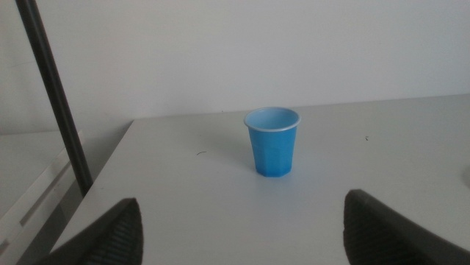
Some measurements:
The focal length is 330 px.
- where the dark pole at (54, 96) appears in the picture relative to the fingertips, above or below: Above.
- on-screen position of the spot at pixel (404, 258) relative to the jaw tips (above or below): Below.
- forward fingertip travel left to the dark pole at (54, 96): 28.8 cm.
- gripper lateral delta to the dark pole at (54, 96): Left: 21.7 cm.
